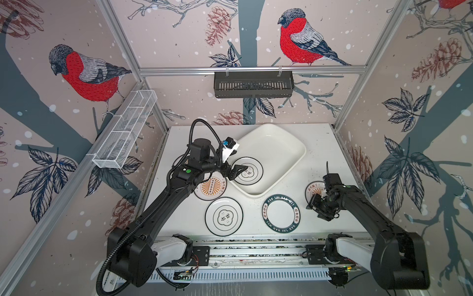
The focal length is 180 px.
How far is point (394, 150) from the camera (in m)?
0.78
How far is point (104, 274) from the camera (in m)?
0.35
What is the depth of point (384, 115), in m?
0.82
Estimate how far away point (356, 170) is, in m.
1.06
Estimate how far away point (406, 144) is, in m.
0.71
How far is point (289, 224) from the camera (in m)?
0.83
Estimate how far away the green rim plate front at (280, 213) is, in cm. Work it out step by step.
Edge pixels: (267, 227), (294, 199)
Real span ≈ 19.1 cm
Apparent span = √((294 − 267)² + (227 − 199)²) = 39 px
Distance from the camera = focal length × real span ÷ apparent span = 180 × 19.1 ÷ 39 = 88.2 cm
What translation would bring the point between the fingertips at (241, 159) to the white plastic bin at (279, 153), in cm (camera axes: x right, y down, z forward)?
23.3, -0.3, 34.8
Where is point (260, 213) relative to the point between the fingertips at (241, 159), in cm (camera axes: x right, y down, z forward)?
9.0, 26.9, 11.4
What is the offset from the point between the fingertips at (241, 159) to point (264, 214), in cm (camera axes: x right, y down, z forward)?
10.9, 27.1, 10.3
